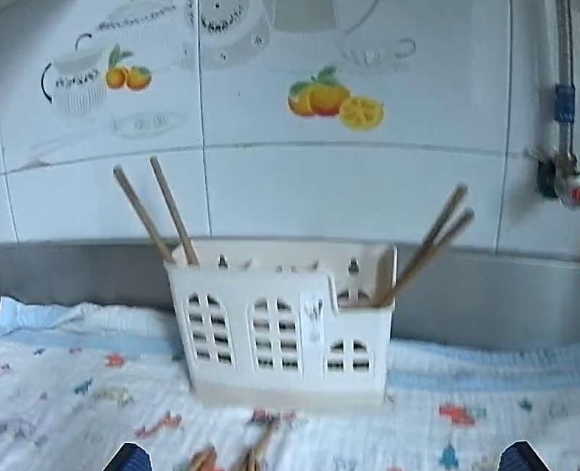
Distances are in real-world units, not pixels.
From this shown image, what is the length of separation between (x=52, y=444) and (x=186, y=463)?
143mm

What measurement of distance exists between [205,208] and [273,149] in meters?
0.109

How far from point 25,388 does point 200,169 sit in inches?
12.86

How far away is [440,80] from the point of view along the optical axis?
0.437m

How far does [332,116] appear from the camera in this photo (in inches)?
18.67

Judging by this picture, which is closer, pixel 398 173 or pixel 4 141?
pixel 398 173

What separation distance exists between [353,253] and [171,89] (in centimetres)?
28.5

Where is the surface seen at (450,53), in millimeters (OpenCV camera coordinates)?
(159, -196, 426)

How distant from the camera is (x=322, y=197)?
1.650 ft

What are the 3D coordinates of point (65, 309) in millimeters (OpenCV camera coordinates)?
(-315, 90, 574)

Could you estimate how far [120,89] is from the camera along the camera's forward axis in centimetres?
51.1

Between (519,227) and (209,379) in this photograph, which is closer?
(209,379)

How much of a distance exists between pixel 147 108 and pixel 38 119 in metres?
0.176

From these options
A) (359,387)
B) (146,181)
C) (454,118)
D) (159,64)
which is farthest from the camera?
(146,181)

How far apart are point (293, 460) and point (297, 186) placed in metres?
0.290

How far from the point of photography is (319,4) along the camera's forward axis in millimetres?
439

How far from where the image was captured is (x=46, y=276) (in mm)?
594

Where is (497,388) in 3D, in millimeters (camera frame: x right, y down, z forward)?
(212, 150, 408)

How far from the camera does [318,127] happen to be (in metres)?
0.480

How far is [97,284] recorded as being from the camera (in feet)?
1.887

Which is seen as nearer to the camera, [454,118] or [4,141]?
[454,118]

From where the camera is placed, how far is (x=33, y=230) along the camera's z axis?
60.1 cm

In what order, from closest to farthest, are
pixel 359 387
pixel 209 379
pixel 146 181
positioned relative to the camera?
pixel 359 387 < pixel 209 379 < pixel 146 181
